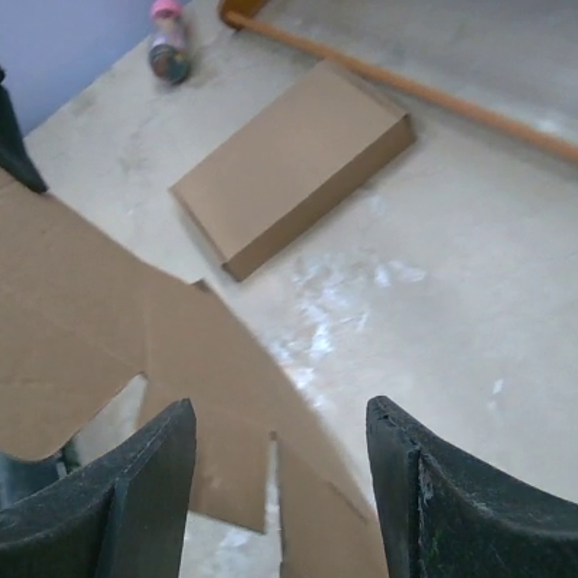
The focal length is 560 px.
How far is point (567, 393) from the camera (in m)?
0.354
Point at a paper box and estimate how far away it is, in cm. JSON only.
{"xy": [332, 130], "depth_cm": 49.2}
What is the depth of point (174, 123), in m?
0.650
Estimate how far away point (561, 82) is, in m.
0.450
